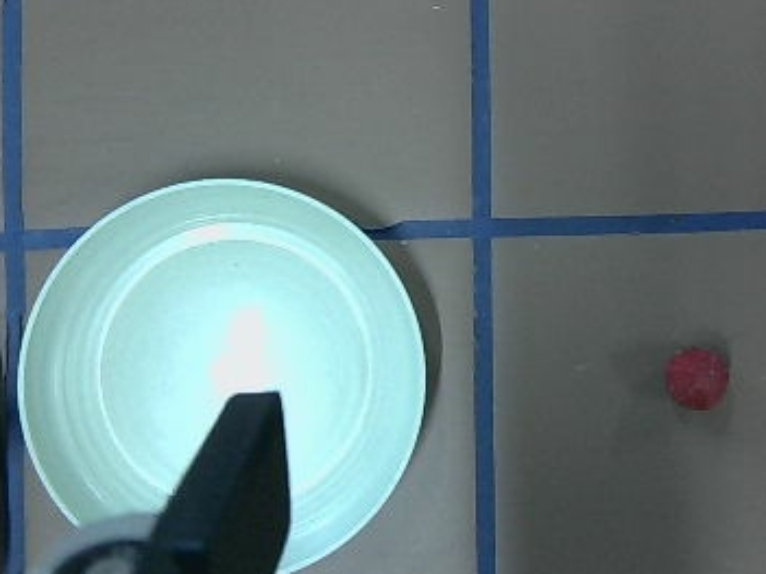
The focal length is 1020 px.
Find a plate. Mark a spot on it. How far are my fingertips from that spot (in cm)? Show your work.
Where the fingertips would meet: at (590, 414), depth ≈ 15.9 cm
Plate: at (210, 291), depth ≈ 51.3 cm
Ahead = object depth − fingertip depth = 51.3 − 15.9 = 35.4 cm
Right of the fingertips ≈ -16.6 cm
Down from the fingertips ≈ 2.4 cm
Distance = √(ahead² + right² + down²) = √(35.4² + (-16.6)² + 2.4²) = 39.2 cm
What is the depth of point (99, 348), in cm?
50.8
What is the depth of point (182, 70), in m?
0.518
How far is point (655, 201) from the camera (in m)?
0.527
